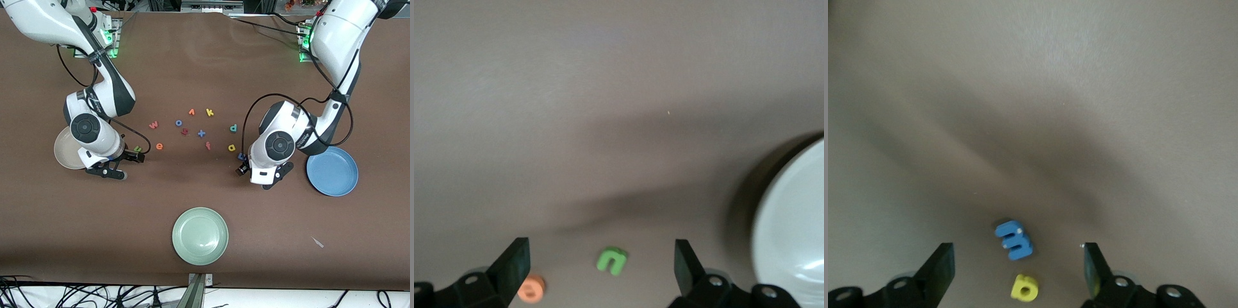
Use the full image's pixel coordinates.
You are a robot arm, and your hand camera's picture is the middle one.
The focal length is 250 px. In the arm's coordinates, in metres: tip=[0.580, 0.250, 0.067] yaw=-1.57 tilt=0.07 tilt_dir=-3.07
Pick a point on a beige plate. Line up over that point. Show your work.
Beige plate: pixel (792, 237)
Going straight down, the gripper lands at: (607, 204)
Gap right in the picture ≈ 0.177 m
Gap up in the picture ≈ -0.035 m
Picture right, in the arm's axes = (cos(yaw), sin(yaw)) = (cos(-1.57), sin(-1.57)) = (0.001, -1.000)
Picture up, in the arm's axes = (-sin(yaw), cos(yaw)) = (1.000, 0.001)
Move = gap right × picture right + gap up × picture up = 0.177 × (0.001, -1.000) + (-0.035) × (1.000, 0.001) = (-0.035, -0.177) m
Goal = tip + move = (0.580, 0.250) + (-0.035, -0.177) = (0.545, 0.073) m
Distance to move = √((-0.035)² + (-0.177)²) = 0.180 m
Lined up already (within 0.02 m)? 0.180 ≥ 0.02, so no
